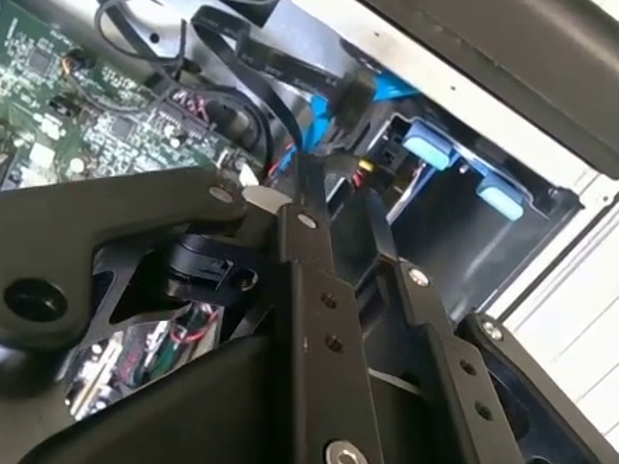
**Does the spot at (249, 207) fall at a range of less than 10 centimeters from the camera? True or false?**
false

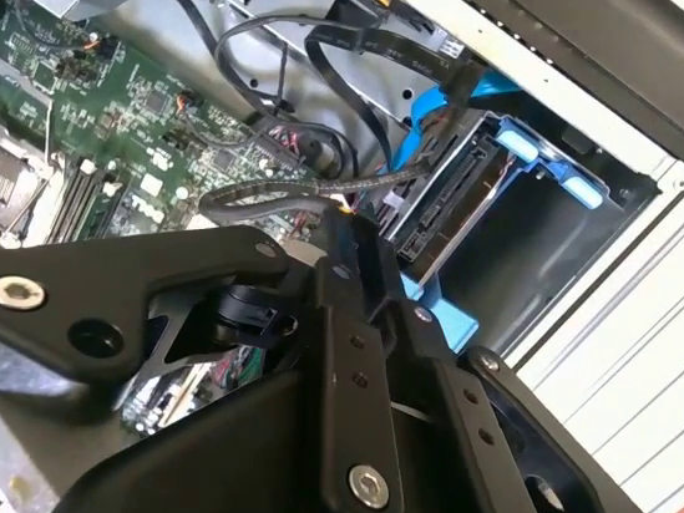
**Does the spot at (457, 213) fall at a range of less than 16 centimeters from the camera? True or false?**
false

